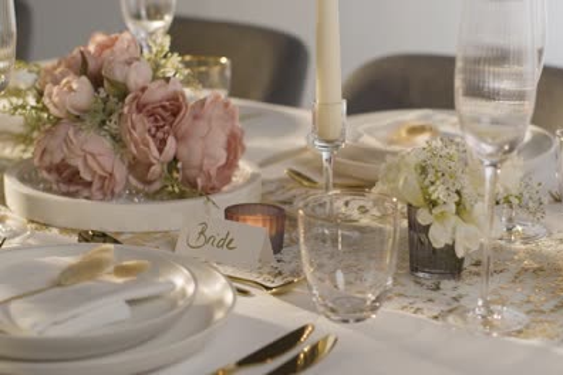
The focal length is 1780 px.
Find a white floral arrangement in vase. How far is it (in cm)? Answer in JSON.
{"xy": [451, 191], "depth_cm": 160.5}
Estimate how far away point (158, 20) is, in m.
2.353
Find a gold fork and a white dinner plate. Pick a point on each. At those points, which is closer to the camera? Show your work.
Gold fork: at (267, 287), depth ≈ 160.6 cm
White dinner plate: at (387, 124), depth ≈ 213.9 cm
Compare the depths: 160.6 < 213.9
Answer: gold fork
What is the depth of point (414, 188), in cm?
161.3
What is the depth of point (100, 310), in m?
1.426
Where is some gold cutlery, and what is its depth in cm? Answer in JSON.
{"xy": [317, 185], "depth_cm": 194.1}
